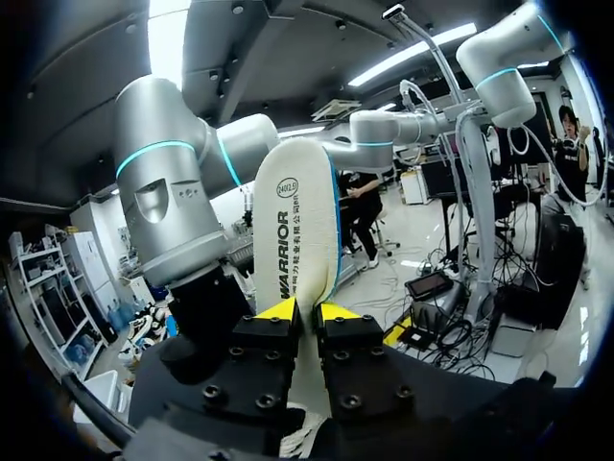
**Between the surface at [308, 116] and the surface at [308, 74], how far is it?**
148.7 centimetres

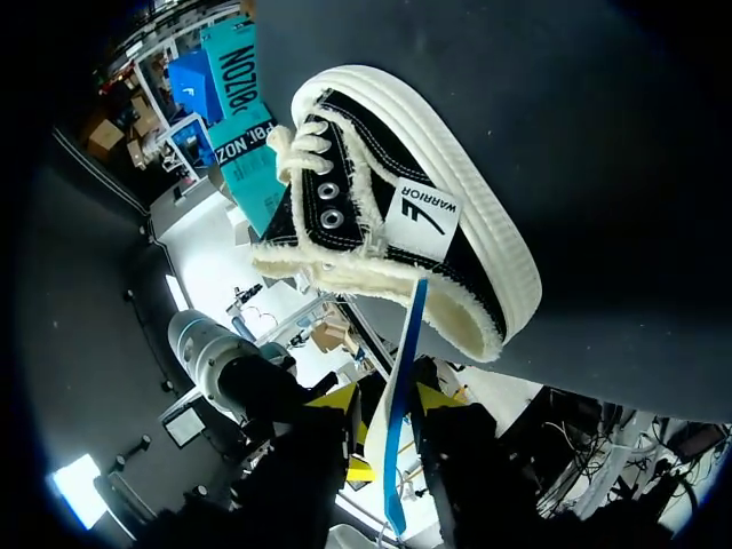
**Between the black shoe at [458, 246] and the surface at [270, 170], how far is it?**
41.1 centimetres

